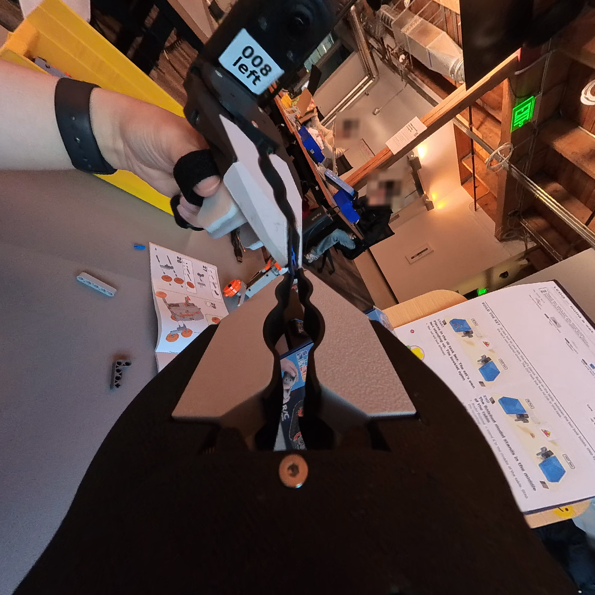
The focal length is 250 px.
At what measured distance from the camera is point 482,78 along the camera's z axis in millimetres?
2760

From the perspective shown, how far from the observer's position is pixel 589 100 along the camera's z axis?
2.30 meters

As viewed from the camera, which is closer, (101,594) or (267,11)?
(101,594)

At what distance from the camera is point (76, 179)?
0.35 metres

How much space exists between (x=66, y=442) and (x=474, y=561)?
0.30 metres

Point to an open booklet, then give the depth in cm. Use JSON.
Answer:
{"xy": [183, 300], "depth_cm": 37.6}

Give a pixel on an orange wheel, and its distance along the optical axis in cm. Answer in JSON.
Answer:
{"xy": [233, 288], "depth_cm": 44.9}

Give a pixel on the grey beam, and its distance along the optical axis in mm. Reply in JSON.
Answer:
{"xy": [96, 285], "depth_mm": 291}

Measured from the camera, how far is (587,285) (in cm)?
322.9

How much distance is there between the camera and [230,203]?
0.16 meters

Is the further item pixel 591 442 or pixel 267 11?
pixel 591 442

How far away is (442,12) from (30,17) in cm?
602.1

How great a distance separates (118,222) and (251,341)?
39.1 cm

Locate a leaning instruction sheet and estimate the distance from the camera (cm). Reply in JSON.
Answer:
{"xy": [500, 387], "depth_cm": 38.1}

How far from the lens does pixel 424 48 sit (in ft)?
11.94

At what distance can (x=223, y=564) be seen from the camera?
0.129ft

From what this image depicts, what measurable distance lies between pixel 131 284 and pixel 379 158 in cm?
371.9

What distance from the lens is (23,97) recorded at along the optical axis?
180 millimetres

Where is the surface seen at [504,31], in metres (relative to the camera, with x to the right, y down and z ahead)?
(1.935, -2.493, 2.339)

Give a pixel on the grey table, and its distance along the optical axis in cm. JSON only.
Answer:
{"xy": [47, 338], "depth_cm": 23.8}

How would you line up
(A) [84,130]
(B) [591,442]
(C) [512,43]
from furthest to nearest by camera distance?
1. (C) [512,43]
2. (B) [591,442]
3. (A) [84,130]

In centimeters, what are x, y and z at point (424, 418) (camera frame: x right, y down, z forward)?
(3.2, 3.1, 6.4)
